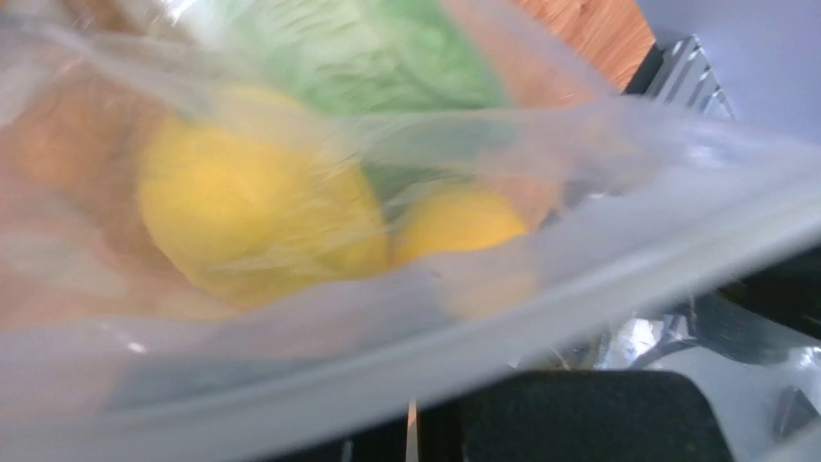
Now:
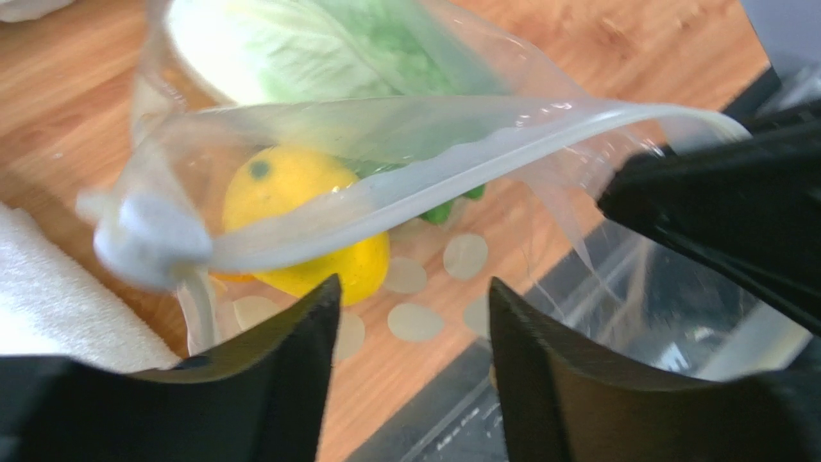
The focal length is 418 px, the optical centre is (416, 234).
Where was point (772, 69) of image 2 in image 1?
[655, 43]
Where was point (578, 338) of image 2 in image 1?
on the gripper
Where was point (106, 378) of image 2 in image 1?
on the gripper
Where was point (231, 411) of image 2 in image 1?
on the gripper
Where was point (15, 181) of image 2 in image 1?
out of view
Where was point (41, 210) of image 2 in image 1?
out of view
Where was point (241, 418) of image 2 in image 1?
on the gripper
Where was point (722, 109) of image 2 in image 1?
[625, 88]
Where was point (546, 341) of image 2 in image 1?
on the gripper
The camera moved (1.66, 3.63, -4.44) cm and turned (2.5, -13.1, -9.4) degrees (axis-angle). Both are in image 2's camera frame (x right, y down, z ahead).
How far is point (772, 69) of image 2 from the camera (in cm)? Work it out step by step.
Match in image 1: (655, 43)
Lens distortion: small
Without the rotation = (655, 43) rotated by (-2.5, 13.1, 9.4) degrees = (831, 88)
Disparity in x = 831 − 772 = 59 px
Pixels from centre = 831 − 416 = 415 px
Depth = (focal length × move right − pixels from centre × move ahead) / disparity = (418 × 1.66 − 415 × (-4.44)) / 59 = (693.88 − (-1842.6)) / 59 = 2536.48 / 59 = 43.0 cm
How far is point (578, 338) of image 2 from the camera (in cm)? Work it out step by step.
Match in image 1: it moves with the camera, so can't triangulate
Depth ≈ 9.4 cm
